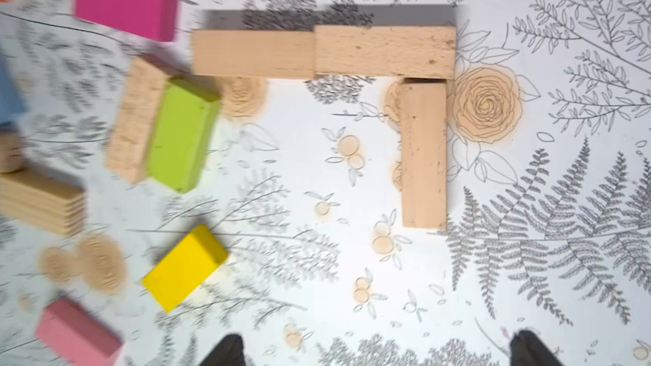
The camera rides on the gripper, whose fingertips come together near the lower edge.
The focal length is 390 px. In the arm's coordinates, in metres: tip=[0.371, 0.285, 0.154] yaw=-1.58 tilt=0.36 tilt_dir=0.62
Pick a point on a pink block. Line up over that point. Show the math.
Pink block: at (124, 4)
Going straight down, the gripper lands at: (424, 188)
Gap right in the image ≈ -0.176 m
Gap up in the image ≈ 0.093 m
Image right, in the arm's axes = (cos(yaw), sin(yaw)) = (cos(-1.58), sin(-1.58)) = (-0.009, -1.000)
Image up, in the arm's axes = (-sin(yaw), cos(yaw)) = (1.000, -0.009)
Move = gap right × image right + gap up × image up = -0.176 × (-0.009, -1.000) + 0.093 × (1.000, -0.009) = (0.095, 0.175) m
Goal = tip + move = (0.371, 0.285) + (0.095, 0.175) = (0.466, 0.460) m
Distance to move = √(0.095² + 0.175²) = 0.199 m
Lined up before the move (within 0.02 m)? 0.199 ≥ 0.02, so no
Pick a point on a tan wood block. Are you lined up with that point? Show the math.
Tan wood block: at (385, 51)
Going straight down, the gripper lands at: (424, 188)
Gap right in the image ≈ -0.022 m
Gap up in the image ≈ 0.069 m
Image right, in the arm's axes = (cos(yaw), sin(yaw)) = (cos(-1.58), sin(-1.58)) = (-0.009, -1.000)
Image up, in the arm's axes = (-sin(yaw), cos(yaw)) = (1.000, -0.009)
Move = gap right × image right + gap up × image up = -0.022 × (-0.009, -1.000) + 0.069 × (1.000, -0.009) = (0.069, 0.021) m
Goal = tip + move = (0.371, 0.285) + (0.069, 0.021) = (0.440, 0.306) m
Distance to move = √(0.069² + 0.021²) = 0.072 m
Lined up (within 0.02 m)? 0.072 ≥ 0.02, so no
